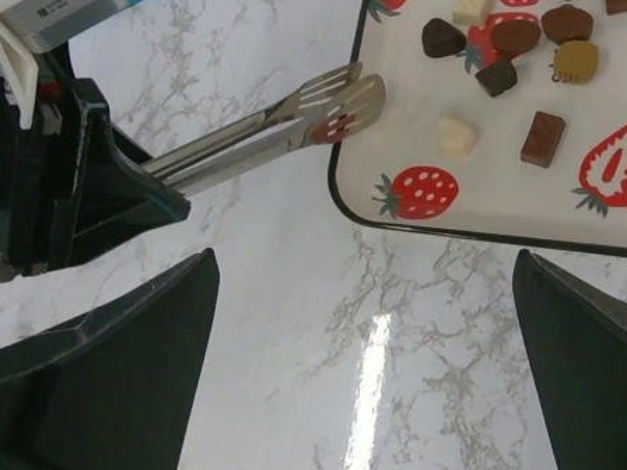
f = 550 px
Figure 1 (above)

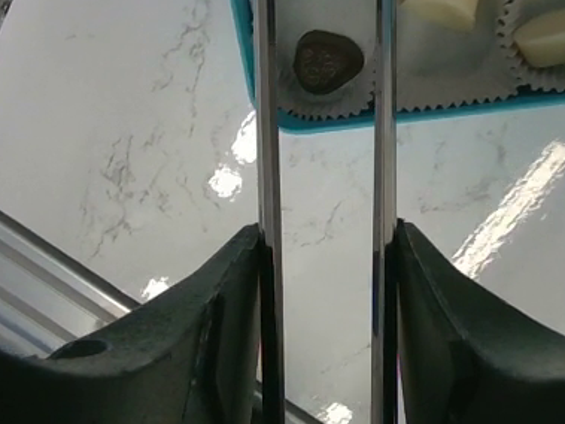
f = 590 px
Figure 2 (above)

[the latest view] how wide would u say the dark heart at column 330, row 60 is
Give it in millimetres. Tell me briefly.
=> Just about 32 mm.
